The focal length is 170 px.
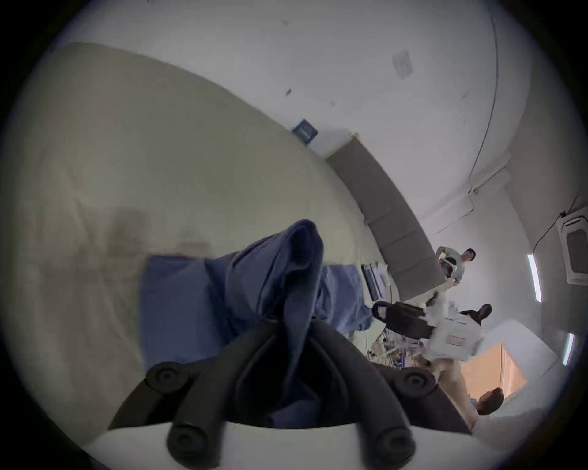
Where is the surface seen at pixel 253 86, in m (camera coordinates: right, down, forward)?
(-0.215, -0.789, 0.679)

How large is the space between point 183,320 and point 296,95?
113.2cm

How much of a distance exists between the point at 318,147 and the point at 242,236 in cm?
120.9

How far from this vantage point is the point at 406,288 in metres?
0.769

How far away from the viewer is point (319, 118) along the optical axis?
39.00 inches

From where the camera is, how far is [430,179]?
217.3 centimetres

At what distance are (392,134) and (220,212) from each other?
1.677 m

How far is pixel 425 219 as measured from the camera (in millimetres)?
4034

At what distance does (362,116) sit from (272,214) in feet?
4.004

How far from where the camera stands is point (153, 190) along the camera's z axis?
173mm

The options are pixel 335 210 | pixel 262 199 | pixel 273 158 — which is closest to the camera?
pixel 262 199

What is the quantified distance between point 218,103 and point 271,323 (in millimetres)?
684

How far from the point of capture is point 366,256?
0.709 metres

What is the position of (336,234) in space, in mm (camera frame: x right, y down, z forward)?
(141, -5, 574)

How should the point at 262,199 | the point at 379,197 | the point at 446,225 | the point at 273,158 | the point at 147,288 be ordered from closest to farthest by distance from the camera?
the point at 147,288
the point at 262,199
the point at 273,158
the point at 379,197
the point at 446,225

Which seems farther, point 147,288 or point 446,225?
point 446,225

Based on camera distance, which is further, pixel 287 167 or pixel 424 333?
pixel 287 167

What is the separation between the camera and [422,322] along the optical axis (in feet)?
0.692

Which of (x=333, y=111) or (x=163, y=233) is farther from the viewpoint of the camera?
(x=333, y=111)

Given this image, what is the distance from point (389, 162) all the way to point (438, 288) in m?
1.451

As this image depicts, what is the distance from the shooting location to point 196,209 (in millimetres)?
218

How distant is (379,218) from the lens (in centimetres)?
92.3

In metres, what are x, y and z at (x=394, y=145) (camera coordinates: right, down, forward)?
(0.984, -0.895, 1.381)
